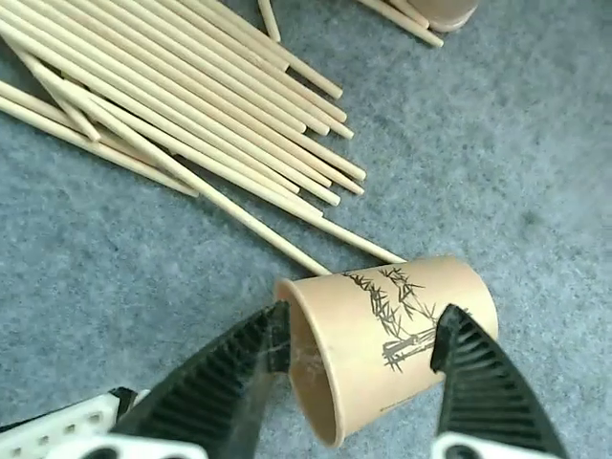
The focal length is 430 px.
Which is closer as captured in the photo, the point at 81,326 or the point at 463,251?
the point at 81,326

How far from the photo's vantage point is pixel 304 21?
22.6 cm

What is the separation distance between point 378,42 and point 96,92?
0.146 m

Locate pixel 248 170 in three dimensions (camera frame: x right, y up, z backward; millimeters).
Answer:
(-34, 29, -214)

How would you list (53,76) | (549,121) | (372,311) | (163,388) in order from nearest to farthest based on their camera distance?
(163,388) → (372,311) → (53,76) → (549,121)

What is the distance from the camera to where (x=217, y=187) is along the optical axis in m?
0.213

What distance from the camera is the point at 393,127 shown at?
240 millimetres

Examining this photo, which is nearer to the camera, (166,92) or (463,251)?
(166,92)

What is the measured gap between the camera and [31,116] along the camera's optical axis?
0.187 metres

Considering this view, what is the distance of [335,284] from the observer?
0.563ft

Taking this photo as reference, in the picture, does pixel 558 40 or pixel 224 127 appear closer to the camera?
pixel 224 127

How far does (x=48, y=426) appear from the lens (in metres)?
0.182

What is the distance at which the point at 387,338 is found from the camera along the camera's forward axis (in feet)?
0.528

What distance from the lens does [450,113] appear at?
0.251 m

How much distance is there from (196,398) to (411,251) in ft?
0.572

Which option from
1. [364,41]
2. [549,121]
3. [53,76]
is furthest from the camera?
[549,121]

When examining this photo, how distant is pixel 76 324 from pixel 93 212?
0.051 metres

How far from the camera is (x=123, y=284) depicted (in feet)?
0.661

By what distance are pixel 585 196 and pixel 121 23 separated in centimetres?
28.4

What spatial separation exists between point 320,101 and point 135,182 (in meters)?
0.100

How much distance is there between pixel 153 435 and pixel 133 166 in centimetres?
15.0

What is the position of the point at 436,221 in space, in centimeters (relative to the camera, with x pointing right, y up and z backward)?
(6.9, 0.5, -24.8)

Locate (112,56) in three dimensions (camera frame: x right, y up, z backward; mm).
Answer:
(-93, 78, -196)
